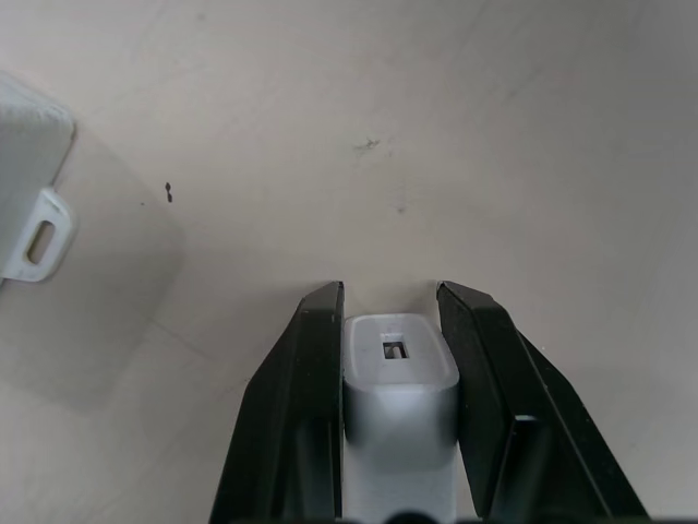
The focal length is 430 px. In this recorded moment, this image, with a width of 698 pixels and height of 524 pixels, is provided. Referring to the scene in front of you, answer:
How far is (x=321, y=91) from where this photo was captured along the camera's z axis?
97 mm

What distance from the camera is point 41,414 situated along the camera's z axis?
0.374ft

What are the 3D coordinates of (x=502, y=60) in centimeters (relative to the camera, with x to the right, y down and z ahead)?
(3.6, -4.7, 9.9)

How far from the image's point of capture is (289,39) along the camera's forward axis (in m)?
0.094

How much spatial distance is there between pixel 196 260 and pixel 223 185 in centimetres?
2.0

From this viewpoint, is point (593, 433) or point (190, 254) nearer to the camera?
point (593, 433)

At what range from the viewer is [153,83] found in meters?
0.094

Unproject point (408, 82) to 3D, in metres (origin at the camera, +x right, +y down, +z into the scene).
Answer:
(0.014, -0.041, 0.098)

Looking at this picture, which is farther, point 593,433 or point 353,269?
point 353,269

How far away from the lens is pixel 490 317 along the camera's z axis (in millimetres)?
78

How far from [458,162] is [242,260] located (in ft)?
0.190

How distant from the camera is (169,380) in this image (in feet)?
0.373

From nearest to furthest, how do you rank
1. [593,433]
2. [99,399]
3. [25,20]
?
1. [593,433]
2. [25,20]
3. [99,399]

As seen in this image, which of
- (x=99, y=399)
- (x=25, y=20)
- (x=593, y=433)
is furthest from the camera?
(x=99, y=399)

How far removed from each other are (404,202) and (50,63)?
8.3cm

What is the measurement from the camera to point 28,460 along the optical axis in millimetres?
119

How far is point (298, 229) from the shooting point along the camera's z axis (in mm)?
106

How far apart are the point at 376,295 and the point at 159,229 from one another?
5.6cm

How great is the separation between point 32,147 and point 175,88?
31 millimetres

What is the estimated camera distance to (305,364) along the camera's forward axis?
6.8 cm

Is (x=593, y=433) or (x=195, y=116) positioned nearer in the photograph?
(x=593, y=433)

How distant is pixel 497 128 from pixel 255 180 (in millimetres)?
59

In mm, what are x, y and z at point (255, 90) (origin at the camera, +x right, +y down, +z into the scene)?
(-21, -39, 96)
